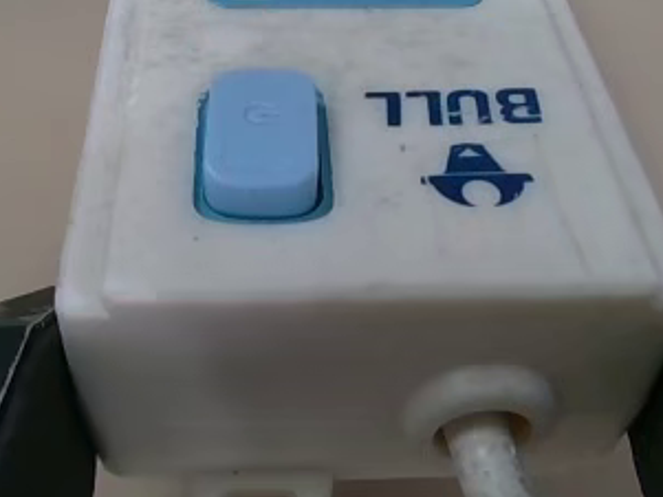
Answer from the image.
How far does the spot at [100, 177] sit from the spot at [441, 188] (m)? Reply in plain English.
Roughly 0.034 m.
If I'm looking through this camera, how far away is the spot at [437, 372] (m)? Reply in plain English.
It's roughly 0.084 m from the lens.
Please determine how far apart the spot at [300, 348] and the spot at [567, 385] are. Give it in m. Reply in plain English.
About 0.027 m.
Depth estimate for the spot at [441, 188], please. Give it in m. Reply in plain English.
Close to 0.085 m.
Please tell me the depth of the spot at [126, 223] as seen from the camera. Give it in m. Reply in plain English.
About 0.081 m from the camera.
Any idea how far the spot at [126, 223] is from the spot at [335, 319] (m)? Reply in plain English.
I get 0.022 m.
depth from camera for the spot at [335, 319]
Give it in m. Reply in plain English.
0.078 m or so.
